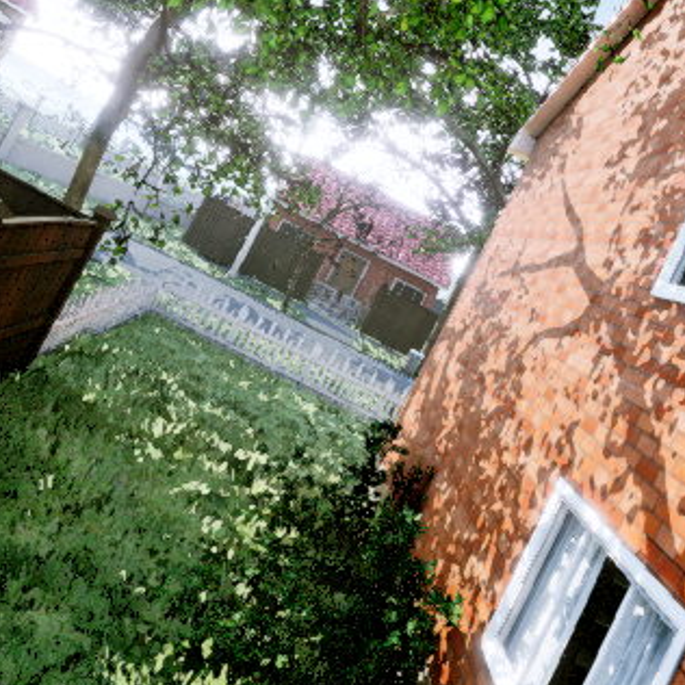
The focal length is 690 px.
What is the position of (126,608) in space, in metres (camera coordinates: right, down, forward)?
(-1.83, 2.21, 6.87)

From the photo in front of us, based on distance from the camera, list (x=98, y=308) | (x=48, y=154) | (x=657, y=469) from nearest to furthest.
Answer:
(x=657, y=469), (x=98, y=308), (x=48, y=154)

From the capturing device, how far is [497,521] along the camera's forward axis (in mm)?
6528

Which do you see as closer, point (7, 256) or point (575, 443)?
point (575, 443)

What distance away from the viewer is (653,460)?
4559 mm

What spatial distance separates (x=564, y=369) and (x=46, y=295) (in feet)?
22.1

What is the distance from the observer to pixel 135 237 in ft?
91.1

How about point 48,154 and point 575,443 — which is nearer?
point 575,443

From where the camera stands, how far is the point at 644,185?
640 cm

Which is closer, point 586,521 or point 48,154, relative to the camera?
point 586,521

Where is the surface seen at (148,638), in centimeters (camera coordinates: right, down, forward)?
(-155, 233, 651)

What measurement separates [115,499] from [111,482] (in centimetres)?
26

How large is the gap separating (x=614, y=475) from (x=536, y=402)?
188cm

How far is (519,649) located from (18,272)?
6341 mm

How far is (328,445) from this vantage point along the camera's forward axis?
1373cm

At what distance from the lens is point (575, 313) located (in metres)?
6.75

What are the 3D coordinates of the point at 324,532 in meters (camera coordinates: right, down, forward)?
(-0.19, 2.49, 10.37)

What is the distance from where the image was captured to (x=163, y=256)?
27.1 m

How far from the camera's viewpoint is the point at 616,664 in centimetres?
443

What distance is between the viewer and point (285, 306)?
29.8 meters

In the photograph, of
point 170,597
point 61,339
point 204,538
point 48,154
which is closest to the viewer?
point 170,597

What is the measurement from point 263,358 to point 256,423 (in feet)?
15.7

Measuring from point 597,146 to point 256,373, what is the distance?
10.3m
